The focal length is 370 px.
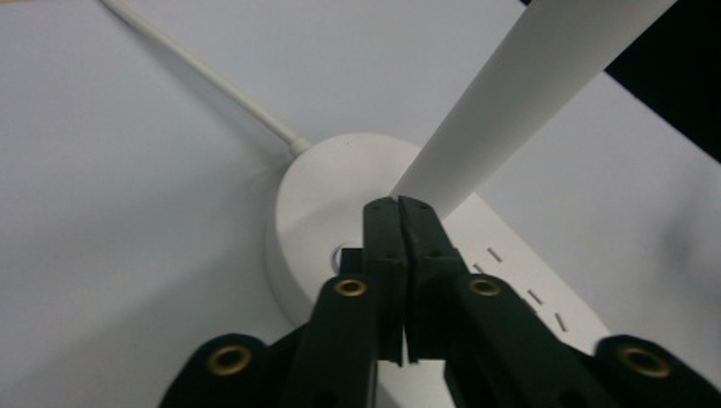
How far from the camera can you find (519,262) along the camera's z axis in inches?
6.51

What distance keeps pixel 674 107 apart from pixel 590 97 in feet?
0.610

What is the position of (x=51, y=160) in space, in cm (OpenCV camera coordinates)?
(-12.5, -1.8, 14.9)

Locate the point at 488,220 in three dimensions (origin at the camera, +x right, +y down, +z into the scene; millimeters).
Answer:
(60, 7, 173)

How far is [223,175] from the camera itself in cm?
17.2

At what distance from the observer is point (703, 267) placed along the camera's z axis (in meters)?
0.269

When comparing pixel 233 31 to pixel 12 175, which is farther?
pixel 233 31

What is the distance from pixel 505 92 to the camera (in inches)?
3.50

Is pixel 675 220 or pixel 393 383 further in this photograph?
pixel 675 220

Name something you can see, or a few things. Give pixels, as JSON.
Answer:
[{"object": "small round button", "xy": [337, 259]}]

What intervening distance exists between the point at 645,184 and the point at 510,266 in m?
0.224

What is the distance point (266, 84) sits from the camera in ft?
0.701

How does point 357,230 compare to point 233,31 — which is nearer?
point 357,230

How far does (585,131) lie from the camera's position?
31.5 cm

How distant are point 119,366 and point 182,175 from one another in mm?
79

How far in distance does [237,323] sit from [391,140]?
0.106m

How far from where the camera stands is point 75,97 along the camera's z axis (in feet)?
0.546

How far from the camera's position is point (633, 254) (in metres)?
0.249
